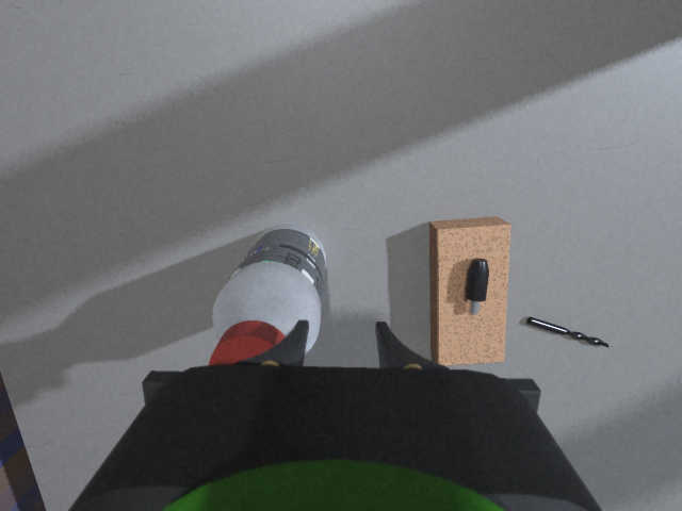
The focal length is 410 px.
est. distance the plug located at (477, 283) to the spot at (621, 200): 11.9 cm
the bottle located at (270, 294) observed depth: 18.0 cm
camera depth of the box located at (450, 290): 27.0 cm
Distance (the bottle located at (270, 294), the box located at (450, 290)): 13.6 cm
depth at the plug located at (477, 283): 25.6 cm
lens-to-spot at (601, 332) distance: 30.8 cm
